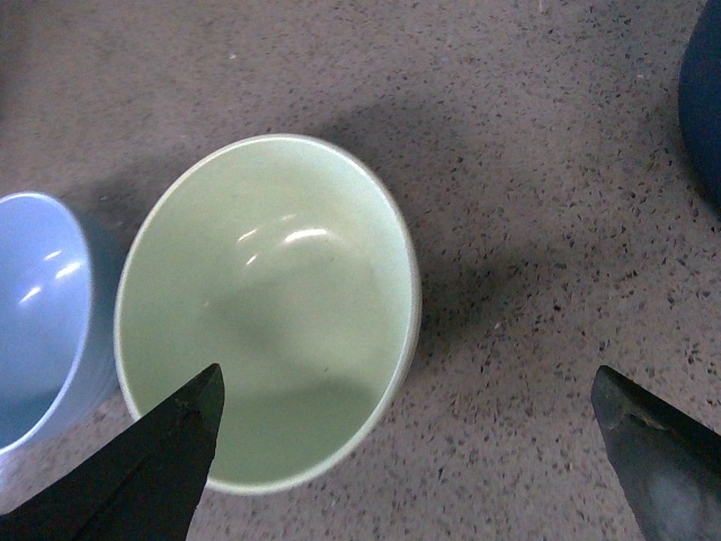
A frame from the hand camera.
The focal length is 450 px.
- From fingertips to the blue bowl at [61, 264], what's the distance in cm? Format: JSON
- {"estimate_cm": 26.6}
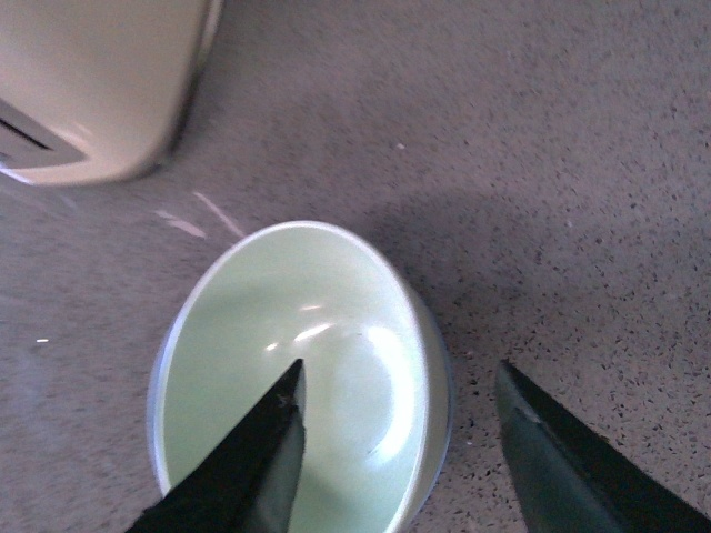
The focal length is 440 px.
- From fingertips to the green bowl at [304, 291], what's the distance in cm? Format: JSON
- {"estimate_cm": 14.1}
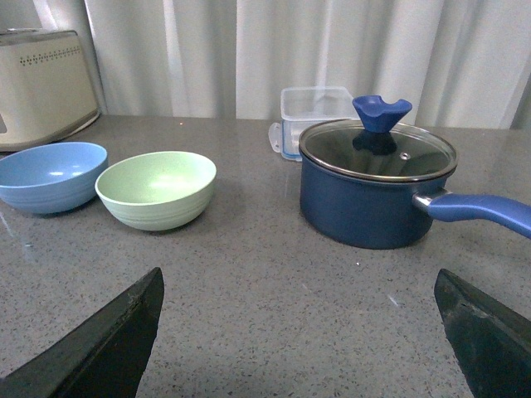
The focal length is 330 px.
- From fingertips to the green bowl at [155, 191], what's the distance in cm? Format: JSON
- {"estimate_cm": 37.6}
